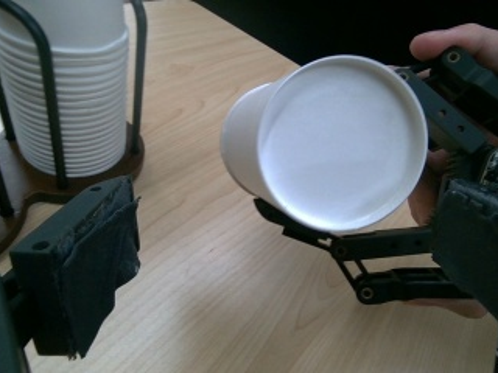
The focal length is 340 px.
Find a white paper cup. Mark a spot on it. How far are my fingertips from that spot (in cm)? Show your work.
Where the fingertips would meet: at (279, 209), depth ≈ 11.4 cm
White paper cup: at (324, 131), depth ≈ 10.7 cm
Ahead = object depth - fingertip depth = 10.7 - 11.4 = -0.7 cm
Right of the fingertips ≈ 1.4 cm
Down from the fingertips ≈ -2.5 cm
Distance = √(ahead² + right² + down²) = √((-0.7)² + 1.4² + (-2.5)²) = 2.9 cm
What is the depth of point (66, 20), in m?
0.174
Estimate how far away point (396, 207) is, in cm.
10.6
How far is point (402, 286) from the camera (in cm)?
14.4
